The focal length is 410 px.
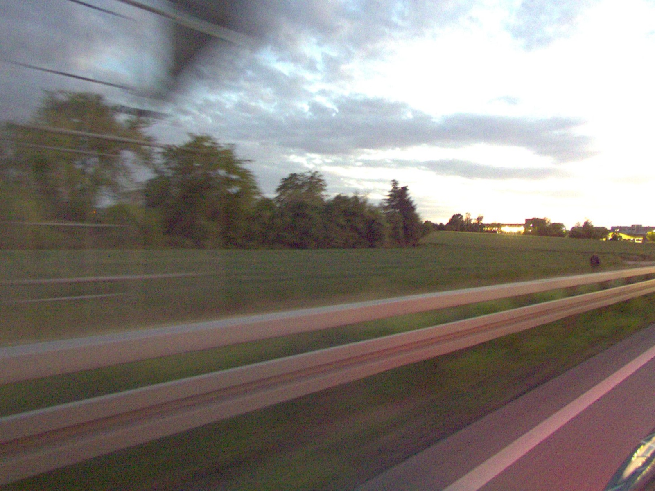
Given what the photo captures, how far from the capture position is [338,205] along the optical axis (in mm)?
47787

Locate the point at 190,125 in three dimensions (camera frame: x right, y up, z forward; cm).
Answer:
(-109, 93, 323)

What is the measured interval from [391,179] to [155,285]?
51.9 metres

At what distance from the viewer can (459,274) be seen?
829 inches

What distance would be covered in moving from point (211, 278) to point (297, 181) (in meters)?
54.0

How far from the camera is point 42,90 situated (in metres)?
2.66

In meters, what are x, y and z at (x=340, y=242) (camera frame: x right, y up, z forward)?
(1.55, 0.36, 47.27)

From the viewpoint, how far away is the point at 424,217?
191 feet

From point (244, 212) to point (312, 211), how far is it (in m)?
7.37

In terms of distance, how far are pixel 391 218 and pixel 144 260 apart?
39388mm

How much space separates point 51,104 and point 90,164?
43366 millimetres

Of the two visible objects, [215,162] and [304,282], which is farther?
[215,162]

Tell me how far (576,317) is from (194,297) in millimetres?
9620

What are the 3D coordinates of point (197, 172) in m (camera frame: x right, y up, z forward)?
(-11.85, 6.36, 36.83)

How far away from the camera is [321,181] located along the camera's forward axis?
6794 cm

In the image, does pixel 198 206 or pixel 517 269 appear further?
pixel 198 206

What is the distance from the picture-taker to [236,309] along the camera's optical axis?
12.7 m

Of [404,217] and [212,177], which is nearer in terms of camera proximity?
[212,177]

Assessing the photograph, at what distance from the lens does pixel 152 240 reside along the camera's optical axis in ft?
109

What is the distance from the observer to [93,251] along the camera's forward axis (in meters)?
26.0

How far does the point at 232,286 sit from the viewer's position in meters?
13.2

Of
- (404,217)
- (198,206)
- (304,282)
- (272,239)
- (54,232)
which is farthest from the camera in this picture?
(404,217)

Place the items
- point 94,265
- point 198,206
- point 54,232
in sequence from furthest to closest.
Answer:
point 198,206 > point 54,232 > point 94,265
